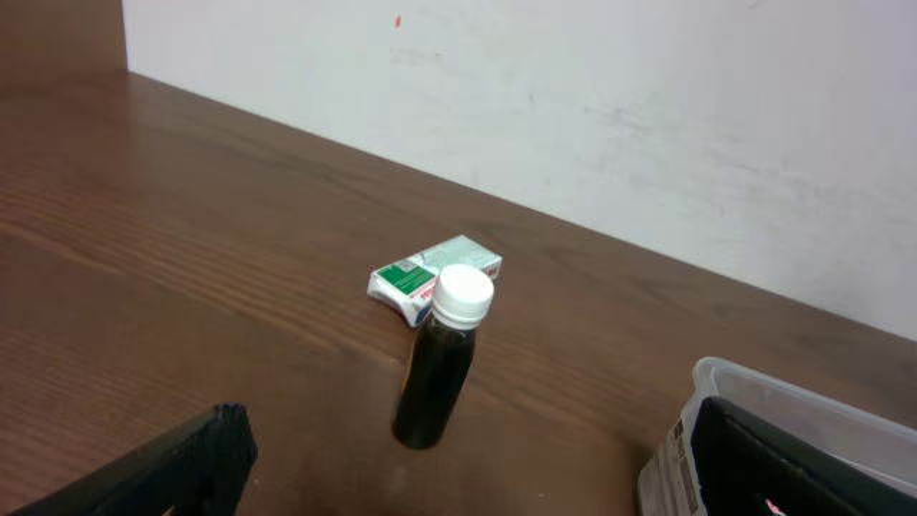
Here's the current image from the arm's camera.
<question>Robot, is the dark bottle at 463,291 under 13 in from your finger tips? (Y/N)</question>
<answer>Y.</answer>
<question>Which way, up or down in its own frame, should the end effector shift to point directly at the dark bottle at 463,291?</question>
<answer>Down.</answer>
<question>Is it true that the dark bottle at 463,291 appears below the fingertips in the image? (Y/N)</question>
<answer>N.</answer>
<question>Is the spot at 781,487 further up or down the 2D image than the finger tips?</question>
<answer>Down.</answer>
